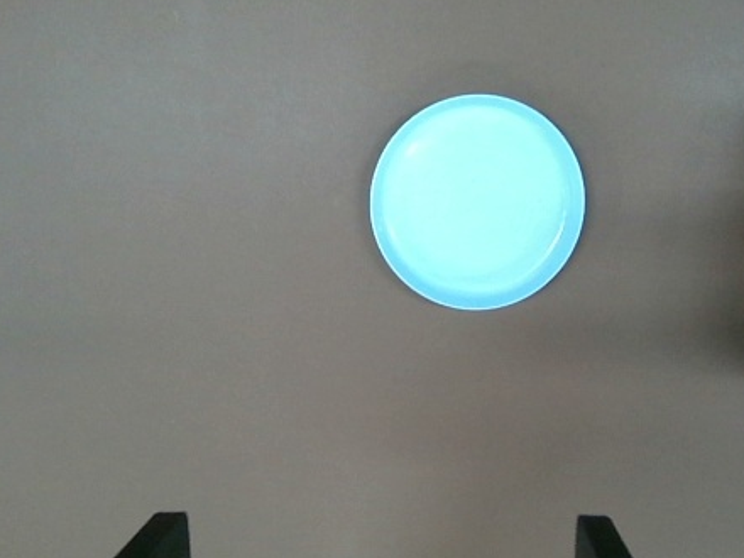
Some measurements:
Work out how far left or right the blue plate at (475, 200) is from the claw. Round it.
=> Right 6cm.
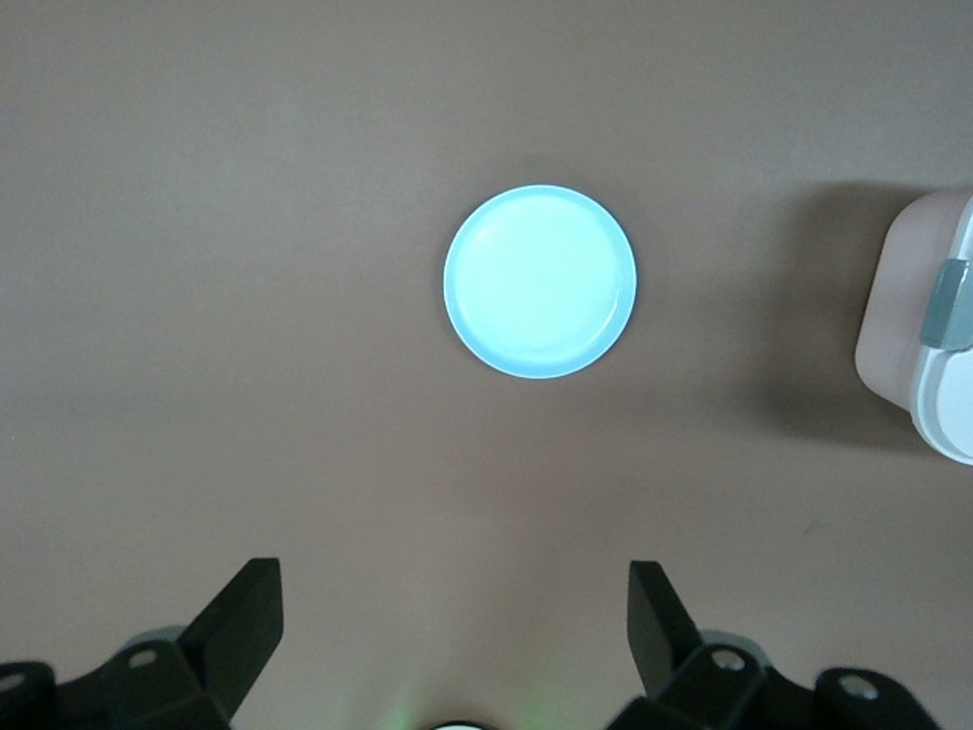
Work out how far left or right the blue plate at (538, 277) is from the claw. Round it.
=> Right 6cm.
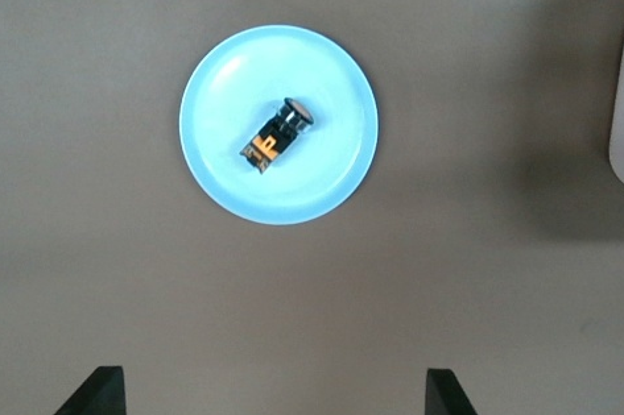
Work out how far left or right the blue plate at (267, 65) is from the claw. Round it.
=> Left 3cm.
